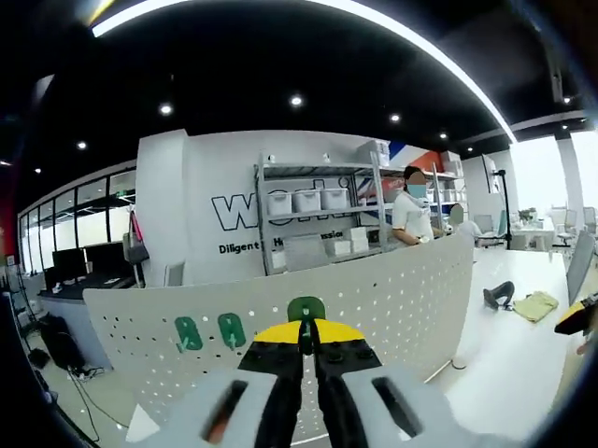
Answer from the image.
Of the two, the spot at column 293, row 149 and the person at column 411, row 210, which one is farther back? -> spot at column 293, row 149
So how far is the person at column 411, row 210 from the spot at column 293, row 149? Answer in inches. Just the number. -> 76.2
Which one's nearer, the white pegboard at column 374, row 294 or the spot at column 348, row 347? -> spot at column 348, row 347
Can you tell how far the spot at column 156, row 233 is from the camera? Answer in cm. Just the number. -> 190.9
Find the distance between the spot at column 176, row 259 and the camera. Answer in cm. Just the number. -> 199.2
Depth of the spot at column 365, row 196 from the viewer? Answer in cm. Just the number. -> 303.9
